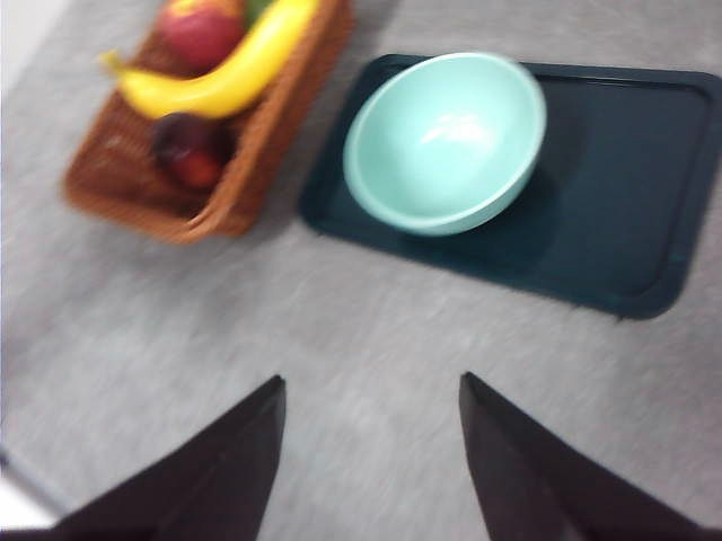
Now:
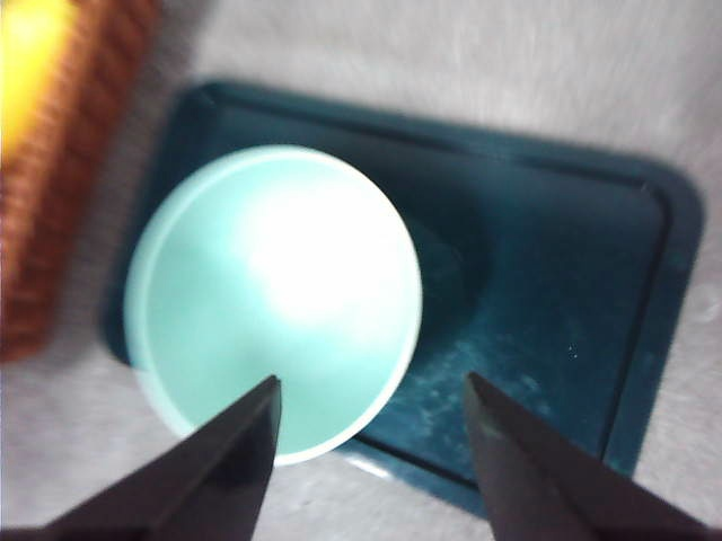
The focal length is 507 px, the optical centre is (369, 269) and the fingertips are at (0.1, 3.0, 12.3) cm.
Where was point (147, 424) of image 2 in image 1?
[324, 271]
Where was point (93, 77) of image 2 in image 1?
[319, 46]
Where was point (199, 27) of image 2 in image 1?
[380, 29]
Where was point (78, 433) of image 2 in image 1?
[270, 283]
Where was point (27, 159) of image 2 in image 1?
[280, 80]
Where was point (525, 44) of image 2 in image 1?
[609, 20]
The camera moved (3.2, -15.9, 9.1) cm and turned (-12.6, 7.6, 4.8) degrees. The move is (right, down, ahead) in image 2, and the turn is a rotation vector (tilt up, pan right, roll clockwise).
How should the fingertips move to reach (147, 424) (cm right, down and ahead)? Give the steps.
Match in image 1: (324, 271)
Lens distortion: small
Without the rotation = (324, 271) rotated by (12.6, -7.6, -4.8) degrees = (248, 163)
Disparity in y = 163 - 424 = -261 px
Pixels from centre = 163 - 269 = -106 px
Depth = (focal length × move down - pixels from centre × move ahead) / disparity = (507 × (-15.9) - (-106) × 9.1) / (-261) = (-8061.3 - (-964.6)) / (-261) = -7096.7 / (-261) = 27.2 cm
Right of the camera = (x - centre x) × depth / focal length = (147 - 369) × 27.2 / 507 = -11.9 cm
Down from the camera = (y - centre y) × depth / focal length = (424 - 269) × 27.2 / 507 = 8.3 cm
Offset = (right, down, depth) - fingertips = (-11.9, 8.3, 27.2) - (0.1, 3.0, 12.3) = (-12.0, 5.3, 14.9) cm
Between the fingers? no
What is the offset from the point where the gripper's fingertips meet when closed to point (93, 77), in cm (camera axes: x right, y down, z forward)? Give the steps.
Match in image 1: (319, 46)
Lens distortion: small
Without the rotation = (319, 46) rotated by (12.6, -7.6, -4.8) degrees = (211, -104)
Disparity in y = -104 - 77 = -181 px
Pixels from centre = -104 - 269 = -373 px
Depth = (focal length × move down - pixels from centre × move ahead) / disparity = (507 × (-15.9) - (-373) × 9.1) / (-181) = (-8061.3 - (-3394.3)) / (-181) = -4667 / (-181) = 25.8 cm
Right of the camera = (x - centre x) × depth / focal length = (93 - 369) × 25.8 / 507 = -14.0 cm
Down from the camera = (y - centre y) × depth / focal length = (77 - 269) × 25.8 / 507 = -9.8 cm
Offset = (right, down, depth) - fingertips = (-14.0, -9.8, 25.8) - (0.1, 3.0, 12.3) = (-14.1, -12.8, 13.5) cm
Between the fingers? no
